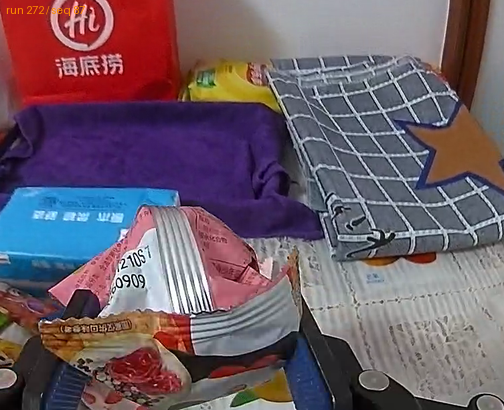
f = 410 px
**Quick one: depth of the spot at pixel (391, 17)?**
Approximately 600 millimeters

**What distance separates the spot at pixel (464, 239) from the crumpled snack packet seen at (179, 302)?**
Approximately 357 millimeters

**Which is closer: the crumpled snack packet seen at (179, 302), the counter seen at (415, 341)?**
The crumpled snack packet

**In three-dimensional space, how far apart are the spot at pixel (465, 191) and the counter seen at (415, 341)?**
Approximately 192 millimeters

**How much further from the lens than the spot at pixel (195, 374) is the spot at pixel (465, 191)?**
Approximately 321 millimeters

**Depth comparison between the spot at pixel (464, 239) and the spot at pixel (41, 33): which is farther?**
The spot at pixel (41, 33)

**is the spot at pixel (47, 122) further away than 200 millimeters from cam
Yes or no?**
Yes

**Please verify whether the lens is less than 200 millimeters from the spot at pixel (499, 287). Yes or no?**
No

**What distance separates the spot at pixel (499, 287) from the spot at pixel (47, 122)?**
Approximately 581 millimeters

